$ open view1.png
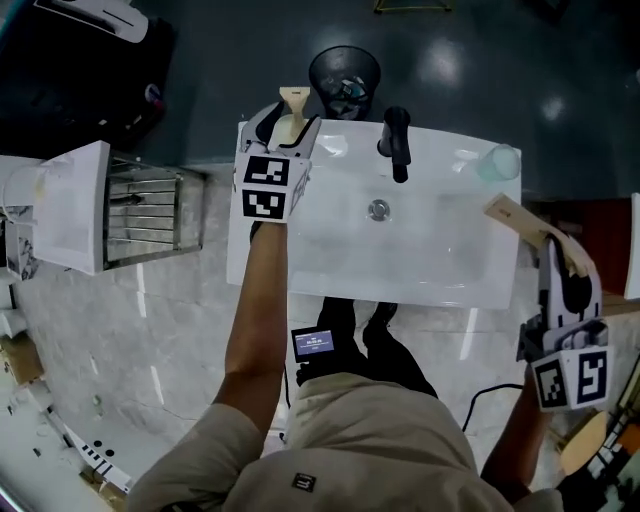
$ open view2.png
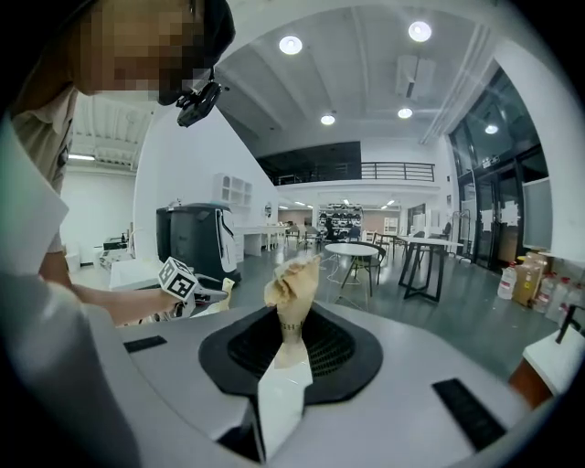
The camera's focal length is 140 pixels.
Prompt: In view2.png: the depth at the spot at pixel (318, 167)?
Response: 6.46m, roughly.

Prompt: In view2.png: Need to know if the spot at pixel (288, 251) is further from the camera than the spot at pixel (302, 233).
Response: no

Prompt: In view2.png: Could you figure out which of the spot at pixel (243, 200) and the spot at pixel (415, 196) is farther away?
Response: the spot at pixel (415, 196)

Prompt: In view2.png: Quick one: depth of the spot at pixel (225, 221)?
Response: I'd say 1.55m.

